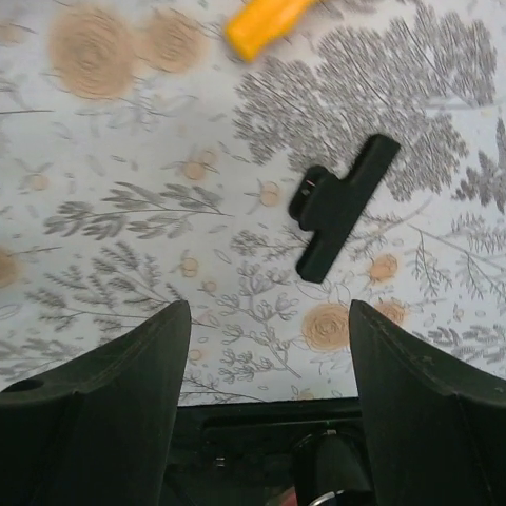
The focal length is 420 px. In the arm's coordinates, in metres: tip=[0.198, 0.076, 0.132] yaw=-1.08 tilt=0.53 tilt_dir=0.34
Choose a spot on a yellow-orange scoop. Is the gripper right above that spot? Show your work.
Yellow-orange scoop: at (267, 20)
Where the gripper would land: (255, 223)
Gap right in the image: about 0.007 m
Gap up in the image: about 0.108 m
Image right, in the arm's axes = (cos(yaw), sin(yaw)) = (cos(-1.08), sin(-1.08)) = (0.471, -0.882)
Image up, in the arm's axes = (-sin(yaw), cos(yaw)) = (0.882, 0.471)
Move = gap right * image right + gap up * image up = 0.007 * (0.471, -0.882) + 0.108 * (0.882, 0.471) = (0.099, 0.045) m
New position = tip + move = (0.198, 0.076) + (0.099, 0.045) = (0.297, 0.121) m
Length of the move = sqrt(0.099^2 + 0.045^2) = 0.109 m
Lined up (within 0.02 m)? 0.109 >= 0.02, so no
